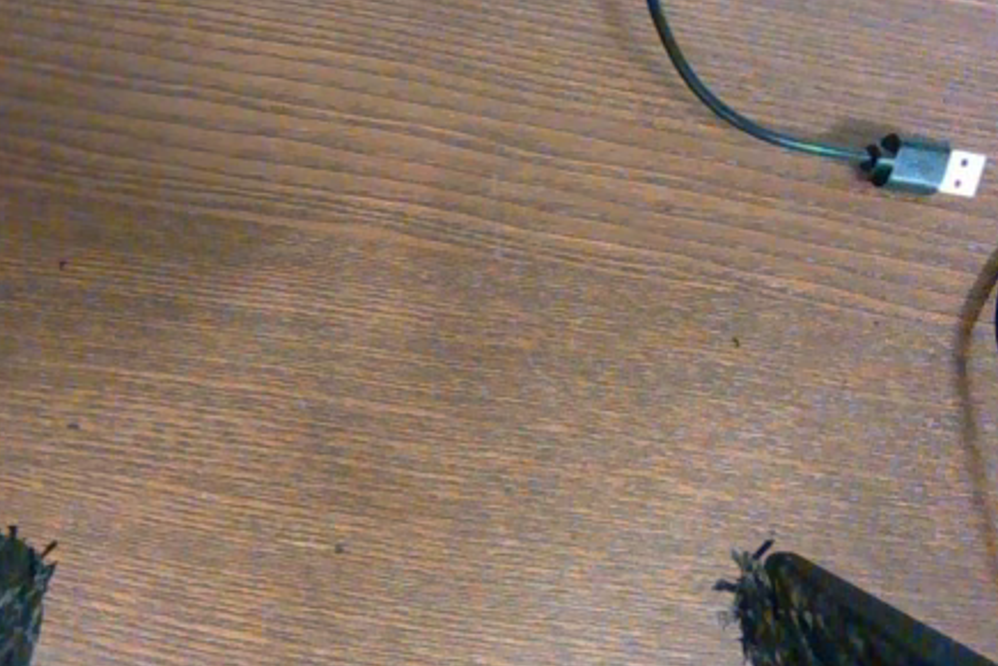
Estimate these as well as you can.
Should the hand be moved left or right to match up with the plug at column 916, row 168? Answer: Right
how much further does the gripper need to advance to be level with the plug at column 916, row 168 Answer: 13.7 cm
